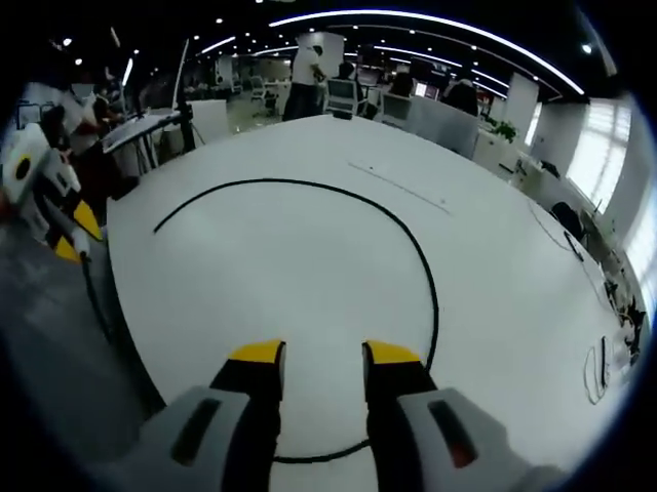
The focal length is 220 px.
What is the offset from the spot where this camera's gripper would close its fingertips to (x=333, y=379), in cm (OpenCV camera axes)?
(0.1, 7.1, 6.5)

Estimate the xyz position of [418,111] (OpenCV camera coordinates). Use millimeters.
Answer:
(562, -860, 1071)

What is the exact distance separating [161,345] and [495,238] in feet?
2.05

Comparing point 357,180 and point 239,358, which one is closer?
point 239,358

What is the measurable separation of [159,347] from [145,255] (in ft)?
0.57

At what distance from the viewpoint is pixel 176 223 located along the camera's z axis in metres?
0.33

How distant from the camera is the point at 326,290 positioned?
0.872 ft

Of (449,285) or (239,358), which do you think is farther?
(449,285)

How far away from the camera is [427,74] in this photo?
6.802 ft

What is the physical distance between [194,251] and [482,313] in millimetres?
445

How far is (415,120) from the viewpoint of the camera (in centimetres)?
110.5

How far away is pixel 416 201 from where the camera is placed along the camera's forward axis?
1.429 ft

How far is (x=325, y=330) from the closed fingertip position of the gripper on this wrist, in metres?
0.11

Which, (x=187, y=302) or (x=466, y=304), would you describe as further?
(x=466, y=304)

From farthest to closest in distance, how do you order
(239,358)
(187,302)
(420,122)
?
(420,122), (187,302), (239,358)

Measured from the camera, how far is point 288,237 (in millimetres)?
325

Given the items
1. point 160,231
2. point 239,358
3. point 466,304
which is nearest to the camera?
point 239,358

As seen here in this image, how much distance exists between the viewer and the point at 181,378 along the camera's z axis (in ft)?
0.53

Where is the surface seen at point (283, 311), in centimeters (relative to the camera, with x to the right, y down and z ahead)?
(-5.2, 7.3, 24.1)

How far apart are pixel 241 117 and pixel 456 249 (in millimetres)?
5027

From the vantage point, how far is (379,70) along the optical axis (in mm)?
2754

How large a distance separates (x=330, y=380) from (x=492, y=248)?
40.0 centimetres

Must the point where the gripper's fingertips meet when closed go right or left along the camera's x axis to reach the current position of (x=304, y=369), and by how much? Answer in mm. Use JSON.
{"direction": "left", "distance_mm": 28}

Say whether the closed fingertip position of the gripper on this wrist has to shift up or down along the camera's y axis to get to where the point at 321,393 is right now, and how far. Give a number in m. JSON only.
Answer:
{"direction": "down", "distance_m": 0.081}

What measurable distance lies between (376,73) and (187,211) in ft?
13.03

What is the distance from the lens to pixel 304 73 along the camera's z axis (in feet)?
9.14

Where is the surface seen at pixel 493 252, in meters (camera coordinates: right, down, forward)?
(0.335, 0.008, 0.347)
